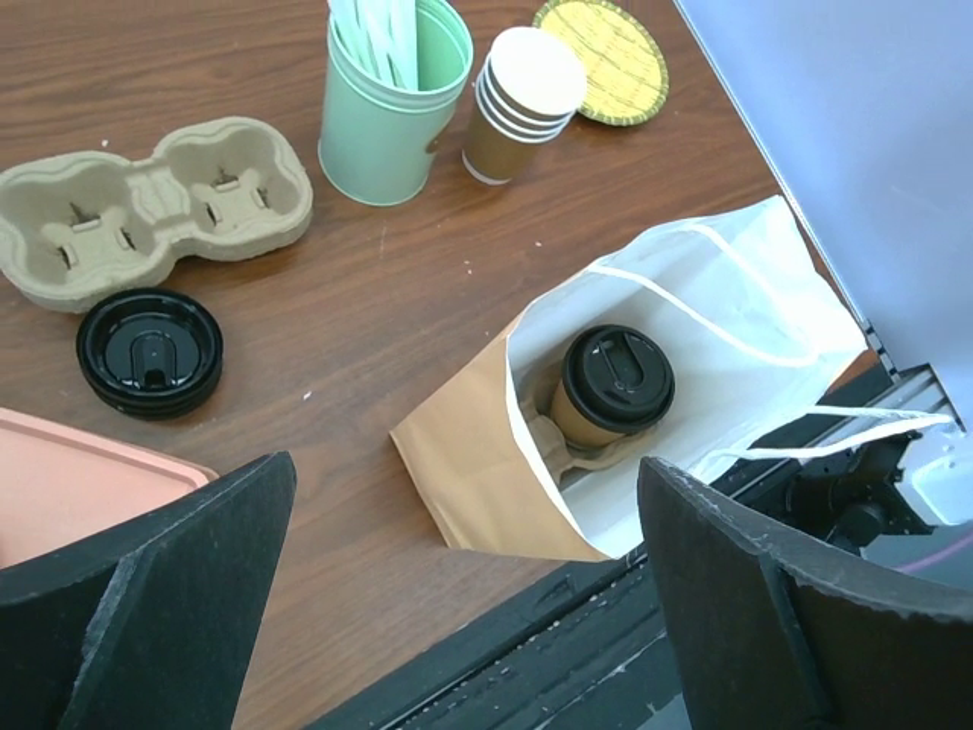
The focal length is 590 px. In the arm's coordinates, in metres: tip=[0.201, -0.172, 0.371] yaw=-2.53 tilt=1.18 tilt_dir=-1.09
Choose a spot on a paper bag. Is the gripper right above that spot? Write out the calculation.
Paper bag: at (754, 333)
Going straight down, the gripper lands at: (342, 533)
Gap right in the image ≈ 0.243 m
Gap up in the image ≈ 0.124 m
Image right, in the arm's axes = (cos(yaw), sin(yaw)) = (cos(-2.53), sin(-2.53)) = (-0.819, -0.574)
Image up, in the arm's axes = (-sin(yaw), cos(yaw)) = (0.574, -0.819)
Move = gap right * image right + gap up * image up = 0.243 * (-0.819, -0.574) + 0.124 * (0.574, -0.819) = (-0.128, -0.241) m
New position = tip + move = (0.201, -0.172) + (-0.128, -0.241) = (0.073, -0.413) m
Distance to move = sqrt((-0.128)^2 + (-0.241)^2) = 0.273 m
Lined up (within 0.02 m)? 0.273 >= 0.02, so no
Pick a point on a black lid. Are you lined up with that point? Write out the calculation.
Black lid: at (149, 342)
Going straight down, the gripper lands at: (342, 533)
Gap right in the image ≈ -0.150 m
Gap up in the image ≈ 0.126 m
Image right, in the arm's axes = (cos(yaw), sin(yaw)) = (cos(-2.53), sin(-2.53)) = (-0.819, -0.574)
Image up, in the arm's axes = (-sin(yaw), cos(yaw)) = (0.574, -0.819)
Move = gap right * image right + gap up * image up = -0.150 * (-0.819, -0.574) + 0.126 * (0.574, -0.819) = (0.195, -0.017) m
New position = tip + move = (0.201, -0.172) + (0.195, -0.017) = (0.396, -0.189) m
Distance to move = sqrt(0.195^2 + (-0.017)^2) = 0.196 m
Lined up (within 0.02 m)? 0.196 >= 0.02, so no
